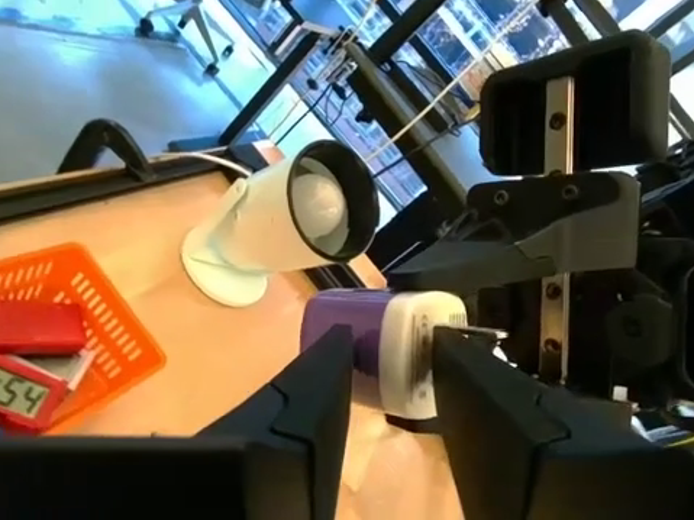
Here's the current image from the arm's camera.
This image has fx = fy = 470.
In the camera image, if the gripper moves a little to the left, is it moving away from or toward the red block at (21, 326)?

Toward

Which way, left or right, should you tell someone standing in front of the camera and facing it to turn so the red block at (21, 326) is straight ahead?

Right

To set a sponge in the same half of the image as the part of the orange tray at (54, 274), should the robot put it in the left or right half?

Left

